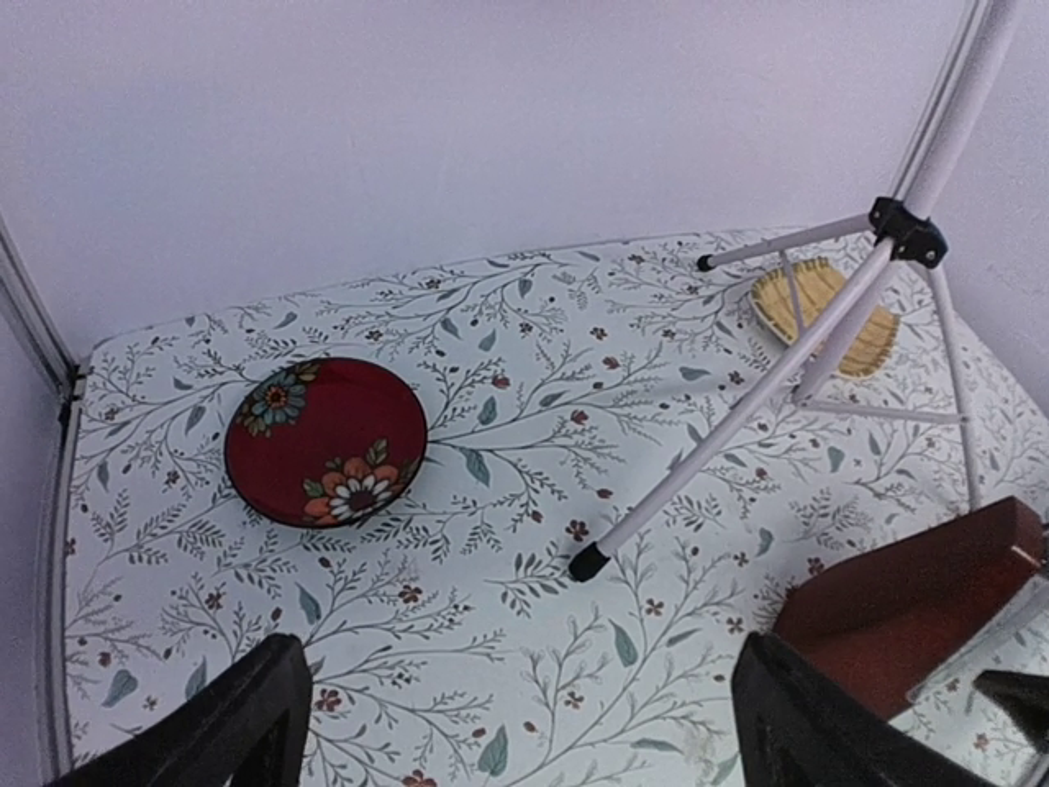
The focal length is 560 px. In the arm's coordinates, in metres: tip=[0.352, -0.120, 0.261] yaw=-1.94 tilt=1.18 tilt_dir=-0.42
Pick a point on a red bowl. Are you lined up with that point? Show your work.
Red bowl: pixel (325, 441)
Where the gripper would land, going straight down: (473, 759)
Offset right in the picture ≈ -0.124 m
Offset up in the picture ≈ 0.221 m
Picture right, in the arm's axes = (cos(yaw), sin(yaw)) = (cos(-1.94), sin(-1.94)) = (-0.361, -0.933)
Picture up, in the arm's axes = (-sin(yaw), cos(yaw)) = (0.933, -0.361)
Move = offset right × picture right + offset up × picture up = -0.124 × (-0.361, -0.933) + 0.221 × (0.933, -0.361) = (0.251, 0.036) m
Target = tip + move = (0.352, -0.120) + (0.251, 0.036) = (0.603, -0.084) m
Length of the move = √(0.251² + 0.036²) = 0.254 m
Lined up (within 0.02 m)? 0.254 ≥ 0.02, so no
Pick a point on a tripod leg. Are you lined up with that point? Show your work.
Tripod leg: pixel (595, 556)
Where the gripper would land, going straight down: (473, 759)
Offset right in the picture ≈ 0.075 m
Offset up in the picture ≈ 0.132 m
Picture right, in the arm's axes = (cos(yaw), sin(yaw)) = (cos(-1.94), sin(-1.94)) = (-0.361, -0.933)
Picture up, in the arm's axes = (-sin(yaw), cos(yaw)) = (0.933, -0.361)
Move = offset right × picture right + offset up × picture up = 0.075 × (-0.361, -0.933) + 0.132 × (0.933, -0.361) = (0.096, -0.118) m
Target = tip + move = (0.352, -0.120) + (0.096, -0.118) = (0.448, -0.238) m
Length of the move = √(0.096² + (-0.118)²) = 0.152 m
Lined up (within 0.02 m)? 0.152 ≥ 0.02, so no
